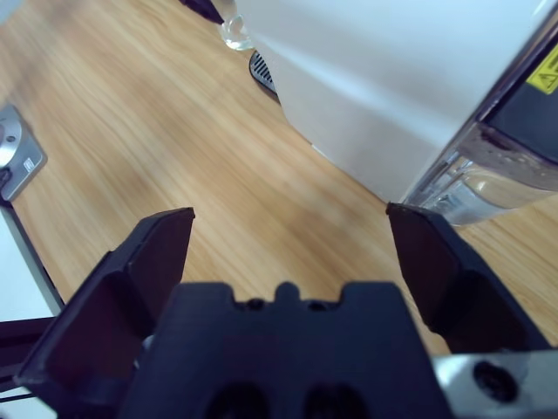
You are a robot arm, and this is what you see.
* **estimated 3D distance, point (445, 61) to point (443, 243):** 0.085 meters
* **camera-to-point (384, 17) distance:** 0.119 meters
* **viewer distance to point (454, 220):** 0.239 meters
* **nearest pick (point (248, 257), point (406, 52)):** point (406, 52)
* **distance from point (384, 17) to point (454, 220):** 0.188 meters
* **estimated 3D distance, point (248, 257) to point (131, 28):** 0.444 meters
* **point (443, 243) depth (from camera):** 0.083 meters
